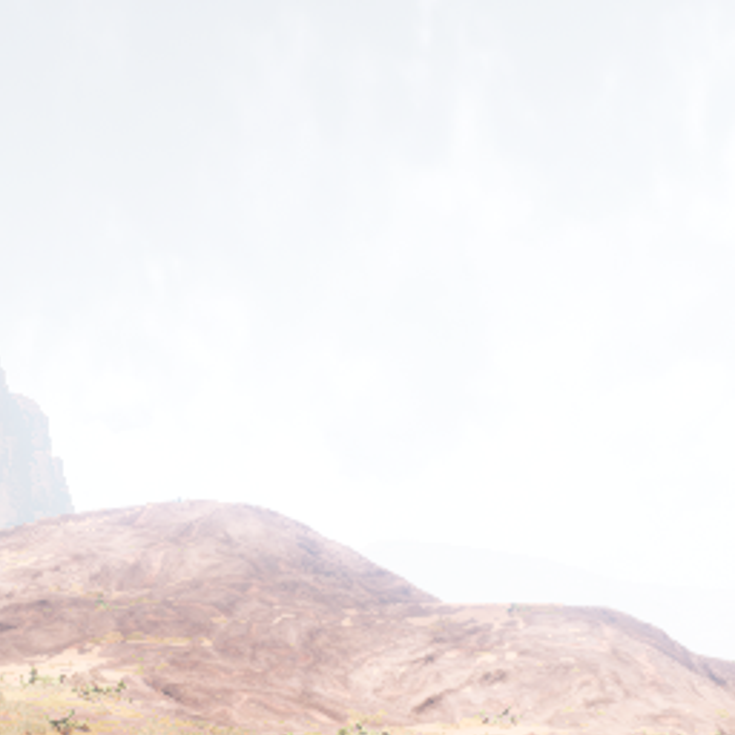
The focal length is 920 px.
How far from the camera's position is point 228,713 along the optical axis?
83.6ft

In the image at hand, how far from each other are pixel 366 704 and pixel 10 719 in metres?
15.3

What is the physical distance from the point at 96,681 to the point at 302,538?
27363 millimetres

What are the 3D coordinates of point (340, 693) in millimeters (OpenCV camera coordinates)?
(-898, 11168, 29675)

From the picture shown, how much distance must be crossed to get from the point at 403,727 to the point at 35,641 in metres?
14.3

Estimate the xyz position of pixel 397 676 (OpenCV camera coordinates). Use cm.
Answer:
(104, 1097, 3107)

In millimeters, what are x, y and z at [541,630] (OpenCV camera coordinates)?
(6641, 10585, 35955)

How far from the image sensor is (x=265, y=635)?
109ft

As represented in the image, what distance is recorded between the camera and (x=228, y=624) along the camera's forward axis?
112ft

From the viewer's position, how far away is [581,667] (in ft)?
105

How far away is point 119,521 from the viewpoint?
5213 centimetres

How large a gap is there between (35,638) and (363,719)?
13180 millimetres

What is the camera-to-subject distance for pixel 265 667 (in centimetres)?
3026

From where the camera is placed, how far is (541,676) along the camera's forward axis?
31.2 metres

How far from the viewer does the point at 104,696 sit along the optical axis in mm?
19141

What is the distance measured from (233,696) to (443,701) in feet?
22.9

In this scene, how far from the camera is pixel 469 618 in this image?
128 ft
